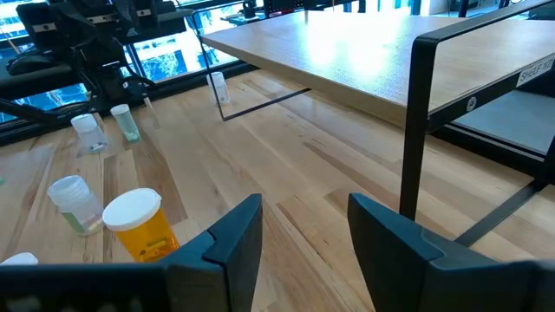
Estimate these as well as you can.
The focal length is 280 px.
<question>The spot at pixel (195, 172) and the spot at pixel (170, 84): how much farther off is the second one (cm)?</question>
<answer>Approx. 31.6 cm.</answer>
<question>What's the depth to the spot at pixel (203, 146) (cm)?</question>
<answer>Approx. 44.2 cm.</answer>
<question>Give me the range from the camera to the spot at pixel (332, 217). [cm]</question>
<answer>Approx. 27.3 cm.</answer>
